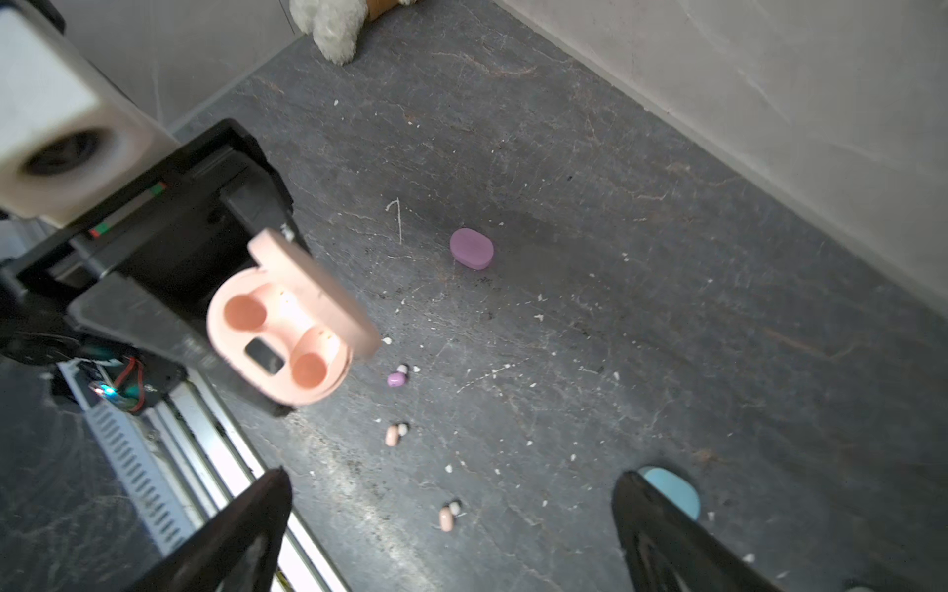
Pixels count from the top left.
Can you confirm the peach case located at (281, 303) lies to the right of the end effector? no
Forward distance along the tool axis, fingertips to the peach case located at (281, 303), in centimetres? 5.9 cm
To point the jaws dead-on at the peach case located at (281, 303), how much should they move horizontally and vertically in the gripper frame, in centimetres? left: 7.4 cm, up: 2.4 cm
